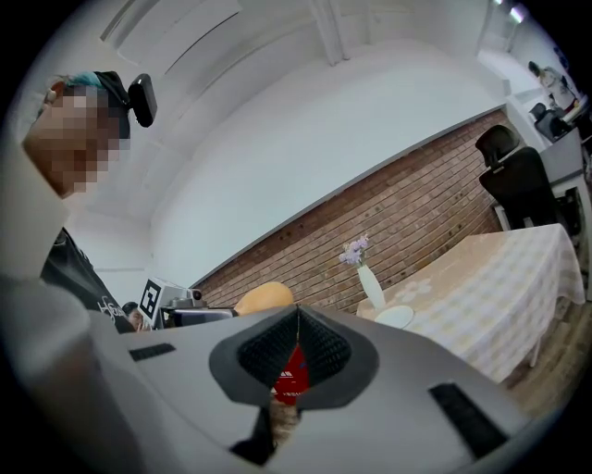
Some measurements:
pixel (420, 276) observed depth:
23 inches
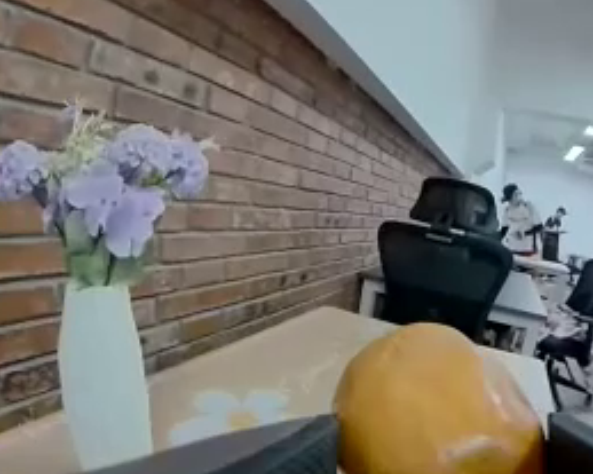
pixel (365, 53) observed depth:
35 inches
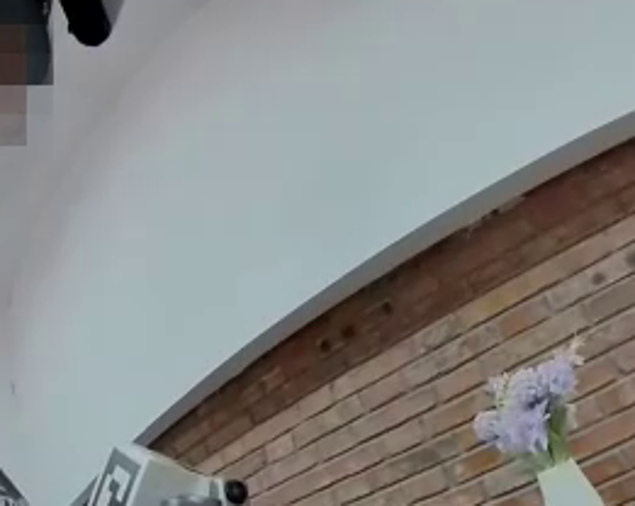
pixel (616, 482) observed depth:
17 inches
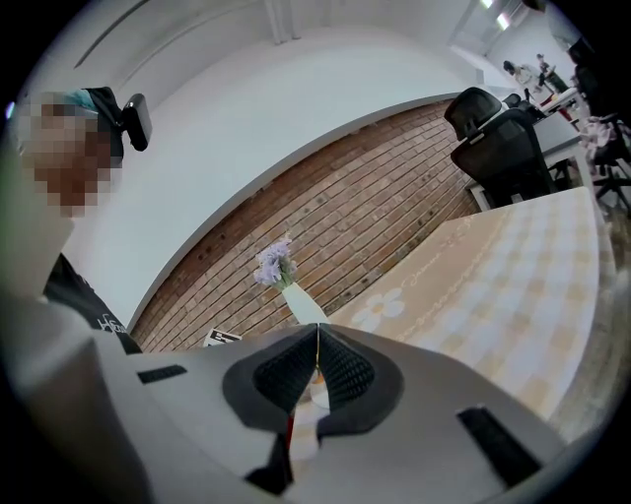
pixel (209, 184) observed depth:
24 inches
